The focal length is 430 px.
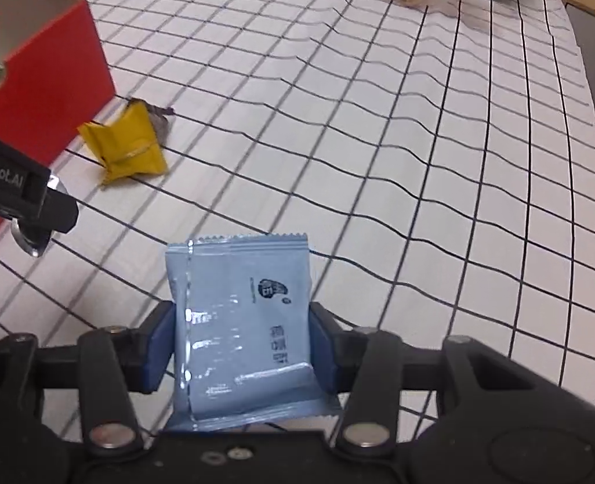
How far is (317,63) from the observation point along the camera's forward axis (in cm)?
40.5

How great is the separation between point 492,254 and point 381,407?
0.265 metres

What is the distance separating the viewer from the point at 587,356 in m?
0.257

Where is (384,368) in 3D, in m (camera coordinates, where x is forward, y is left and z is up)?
(0.083, -0.018, -0.025)

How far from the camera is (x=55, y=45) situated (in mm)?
272

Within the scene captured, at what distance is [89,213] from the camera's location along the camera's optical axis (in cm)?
30.1

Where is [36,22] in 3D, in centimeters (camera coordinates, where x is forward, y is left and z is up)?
(32.5, 25.1, 21.3)

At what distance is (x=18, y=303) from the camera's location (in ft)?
0.844

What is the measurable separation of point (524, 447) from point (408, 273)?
23.8 centimetres

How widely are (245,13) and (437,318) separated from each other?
39.7cm

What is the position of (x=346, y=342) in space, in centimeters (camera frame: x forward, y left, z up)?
(10.6, -1.3, -2.5)

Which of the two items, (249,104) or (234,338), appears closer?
(234,338)

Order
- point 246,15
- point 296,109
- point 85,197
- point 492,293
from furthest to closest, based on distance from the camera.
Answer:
point 246,15, point 296,109, point 85,197, point 492,293

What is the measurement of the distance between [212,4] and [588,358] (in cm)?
53.5

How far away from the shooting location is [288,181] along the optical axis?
32.4cm

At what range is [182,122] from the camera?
1.161 ft

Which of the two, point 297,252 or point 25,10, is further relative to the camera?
point 25,10

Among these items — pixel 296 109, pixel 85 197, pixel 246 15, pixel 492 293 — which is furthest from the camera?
pixel 246 15

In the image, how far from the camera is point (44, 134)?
30.3 centimetres

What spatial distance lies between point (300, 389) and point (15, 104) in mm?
287

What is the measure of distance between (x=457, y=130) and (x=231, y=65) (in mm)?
227

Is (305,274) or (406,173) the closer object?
(305,274)

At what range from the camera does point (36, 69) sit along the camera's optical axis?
0.265m
